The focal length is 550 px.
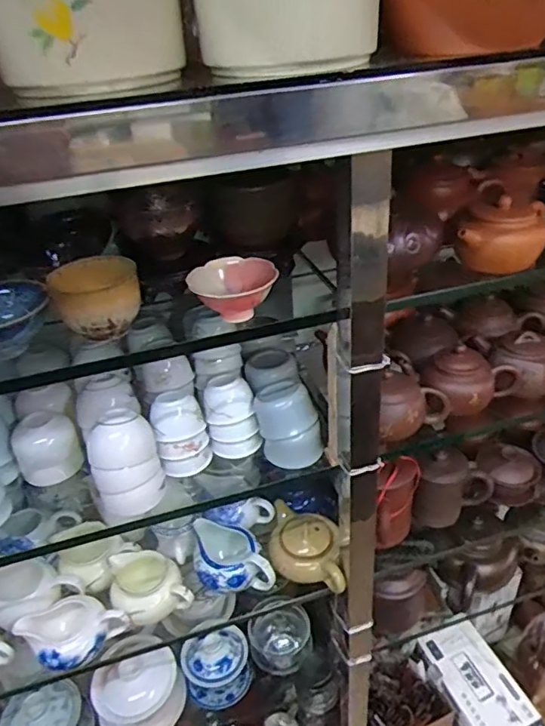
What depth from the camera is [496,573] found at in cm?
78.8

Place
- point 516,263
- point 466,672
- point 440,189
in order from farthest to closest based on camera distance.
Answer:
1. point 466,672
2. point 440,189
3. point 516,263

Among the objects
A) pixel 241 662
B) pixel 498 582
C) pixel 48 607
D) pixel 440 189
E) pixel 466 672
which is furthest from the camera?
pixel 466 672

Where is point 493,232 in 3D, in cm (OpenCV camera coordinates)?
(19.5, -11.5, 48.8)

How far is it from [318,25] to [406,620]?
73.0 cm

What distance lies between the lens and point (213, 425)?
1.855 ft

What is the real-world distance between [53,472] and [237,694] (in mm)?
393

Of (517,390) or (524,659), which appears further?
(524,659)

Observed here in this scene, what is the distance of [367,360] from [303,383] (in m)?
0.111

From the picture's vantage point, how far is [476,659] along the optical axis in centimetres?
99.9

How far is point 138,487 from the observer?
513 mm

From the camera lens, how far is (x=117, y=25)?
314 millimetres

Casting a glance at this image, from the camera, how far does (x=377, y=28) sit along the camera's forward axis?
345 mm

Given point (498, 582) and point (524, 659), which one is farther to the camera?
point (524, 659)

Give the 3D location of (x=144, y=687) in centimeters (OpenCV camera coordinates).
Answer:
(-15.7, 40.0, 68.0)

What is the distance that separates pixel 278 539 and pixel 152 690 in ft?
0.796

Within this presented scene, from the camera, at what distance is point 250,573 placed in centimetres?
63.7

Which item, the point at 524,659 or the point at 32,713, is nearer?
the point at 32,713

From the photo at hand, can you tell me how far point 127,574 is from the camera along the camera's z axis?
66.7cm

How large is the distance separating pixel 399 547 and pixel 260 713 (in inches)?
19.58

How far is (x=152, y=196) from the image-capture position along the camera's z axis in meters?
0.491

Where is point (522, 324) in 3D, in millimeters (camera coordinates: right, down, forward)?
(317, -49, 700)
